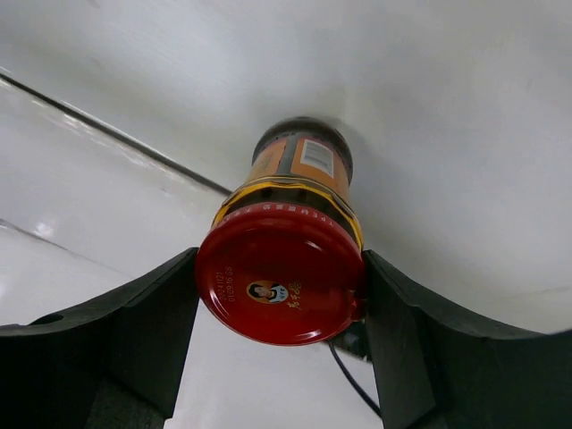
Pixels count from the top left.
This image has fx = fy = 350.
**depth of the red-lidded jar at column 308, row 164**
Around 164 millimeters

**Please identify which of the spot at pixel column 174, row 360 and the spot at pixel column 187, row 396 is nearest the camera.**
The spot at pixel column 174, row 360

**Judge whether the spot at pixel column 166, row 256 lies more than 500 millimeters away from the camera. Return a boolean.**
False

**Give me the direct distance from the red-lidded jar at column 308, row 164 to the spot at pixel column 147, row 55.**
Around 163 millimeters

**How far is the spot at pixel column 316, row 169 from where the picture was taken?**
Around 162 millimeters

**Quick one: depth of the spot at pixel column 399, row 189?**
Around 298 millimeters

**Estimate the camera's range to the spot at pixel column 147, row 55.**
Around 246 millimeters

